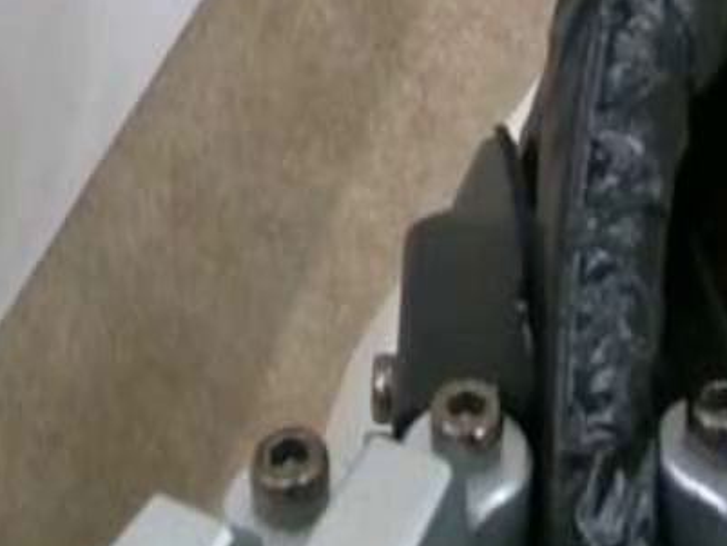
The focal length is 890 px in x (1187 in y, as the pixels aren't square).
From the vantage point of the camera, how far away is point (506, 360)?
10.6cm

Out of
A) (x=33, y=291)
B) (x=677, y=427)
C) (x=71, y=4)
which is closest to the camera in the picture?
(x=677, y=427)

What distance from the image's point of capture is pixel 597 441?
0.098 meters

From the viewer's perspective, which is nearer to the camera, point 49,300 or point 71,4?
point 71,4

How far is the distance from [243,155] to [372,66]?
12.2cm

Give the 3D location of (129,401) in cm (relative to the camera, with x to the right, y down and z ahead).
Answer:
(-13.4, 5.5, 54.3)

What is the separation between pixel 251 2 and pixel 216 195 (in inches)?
5.23

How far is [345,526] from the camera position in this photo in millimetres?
85

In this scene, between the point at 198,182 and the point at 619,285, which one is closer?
the point at 619,285

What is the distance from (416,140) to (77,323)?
10.11 inches

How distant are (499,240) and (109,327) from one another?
468mm

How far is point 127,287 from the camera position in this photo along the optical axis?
0.569 metres

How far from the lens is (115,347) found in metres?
0.553

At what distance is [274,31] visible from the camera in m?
0.671

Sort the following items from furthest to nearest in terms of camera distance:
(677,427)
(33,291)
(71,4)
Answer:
(33,291) > (71,4) > (677,427)

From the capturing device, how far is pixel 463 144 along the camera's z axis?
2.215 ft

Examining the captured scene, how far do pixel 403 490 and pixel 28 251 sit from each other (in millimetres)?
481

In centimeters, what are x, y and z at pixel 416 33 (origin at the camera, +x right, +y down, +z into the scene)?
(4.4, -14.4, 70.4)

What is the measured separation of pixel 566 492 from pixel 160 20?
534 millimetres

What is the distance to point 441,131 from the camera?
0.674 metres

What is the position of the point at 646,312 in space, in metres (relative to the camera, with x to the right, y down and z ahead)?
(0.033, 0.003, 0.100)

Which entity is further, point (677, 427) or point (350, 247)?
point (350, 247)

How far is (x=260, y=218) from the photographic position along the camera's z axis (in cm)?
60.8
